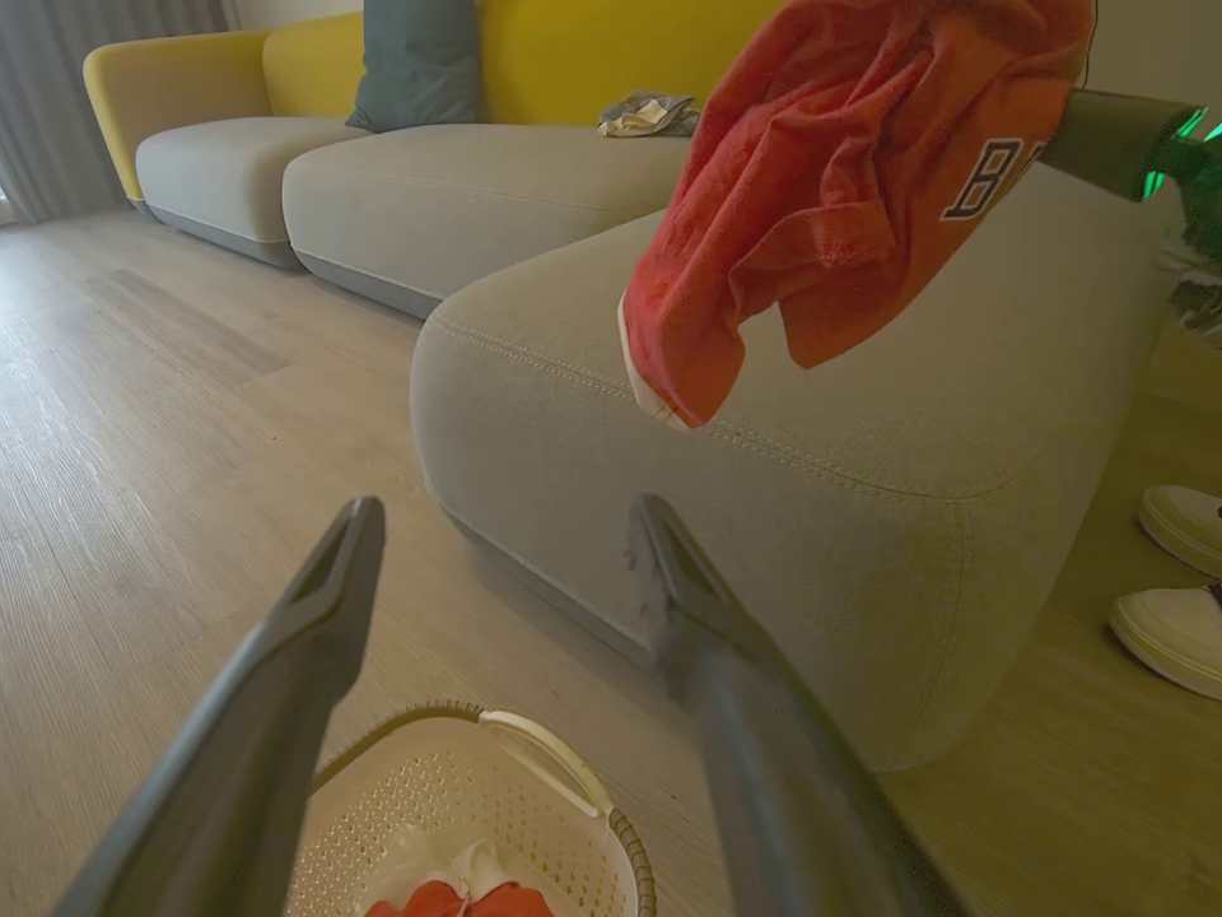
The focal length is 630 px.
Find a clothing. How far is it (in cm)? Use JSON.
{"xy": [881, 112], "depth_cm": 18.4}
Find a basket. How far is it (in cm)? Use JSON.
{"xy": [457, 768], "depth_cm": 48.6}
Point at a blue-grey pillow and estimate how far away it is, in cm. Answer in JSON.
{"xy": [423, 71], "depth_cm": 162.4}
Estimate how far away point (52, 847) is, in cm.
54.2
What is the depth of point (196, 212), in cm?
199.7
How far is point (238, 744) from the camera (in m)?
0.063
